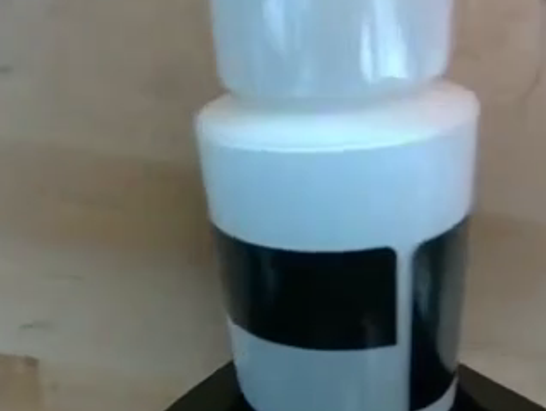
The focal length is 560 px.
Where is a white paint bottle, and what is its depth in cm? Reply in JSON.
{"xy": [335, 141], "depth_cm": 5.4}
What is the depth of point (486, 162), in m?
0.089
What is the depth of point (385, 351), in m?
0.066
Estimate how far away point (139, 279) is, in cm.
10.3
